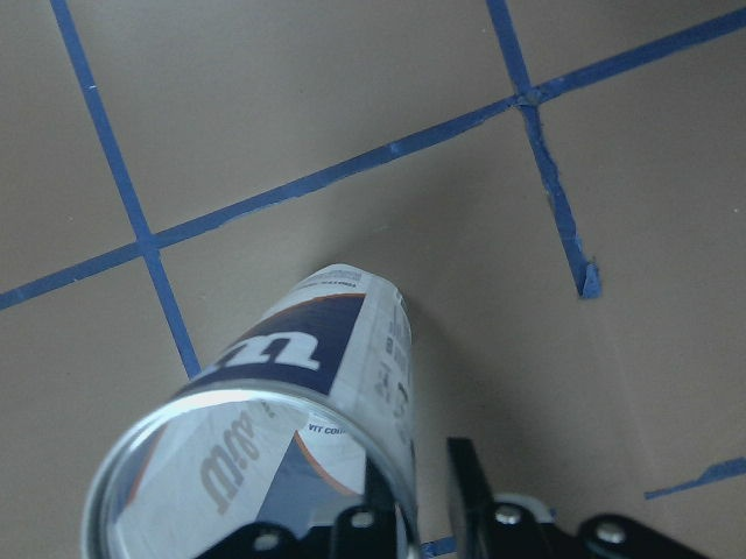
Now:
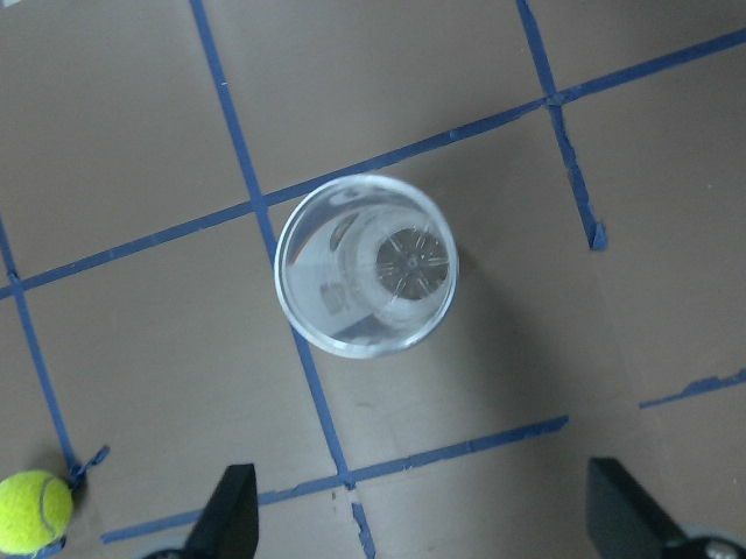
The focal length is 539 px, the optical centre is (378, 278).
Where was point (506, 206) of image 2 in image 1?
[468, 242]
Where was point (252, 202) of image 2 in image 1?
[139, 243]
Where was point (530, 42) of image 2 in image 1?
[494, 21]
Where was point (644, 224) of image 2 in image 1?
[649, 262]
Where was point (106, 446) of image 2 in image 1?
out of view
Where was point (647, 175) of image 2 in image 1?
[653, 197]
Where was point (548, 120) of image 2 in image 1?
[521, 126]
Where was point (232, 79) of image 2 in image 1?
[103, 82]
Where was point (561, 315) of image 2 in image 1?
[543, 382]
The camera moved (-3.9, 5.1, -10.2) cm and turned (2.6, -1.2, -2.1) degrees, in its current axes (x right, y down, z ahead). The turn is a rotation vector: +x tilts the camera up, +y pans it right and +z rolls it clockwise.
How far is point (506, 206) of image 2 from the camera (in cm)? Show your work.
In image 1: (468, 242)
Lens distortion: small
With the camera's turn undone = (468, 242) rotated by (-2.6, 1.2, 2.1) degrees = (480, 270)
Disparity in y = 270 - 206 = 64 px
Pixels from centre = 270 - 278 = -8 px
Depth = (focal length * move down - pixels from centre * move ahead) / disparity = (539 * 5.1 - (-8) * (-10.2)) / 64 = (2748.9 - 81.6) / 64 = 2667.3 / 64 = 41.7 cm
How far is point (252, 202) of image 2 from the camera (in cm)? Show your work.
In image 1: (139, 243)
Lens distortion: small
With the camera's turn undone = (139, 243) rotated by (-2.6, 1.2, 2.1) degrees = (154, 259)
Disparity in x = 154 - 252 = -98 px
Pixels from centre = 154 - 378 = -224 px
Depth = (focal length * move right - pixels from centre * move ahead) / disparity = (539 * (-3.9) - (-224) * (-10.2)) / (-98) = (-2102.1 - 2284.8) / (-98) = -4386.9 / (-98) = 44.8 cm
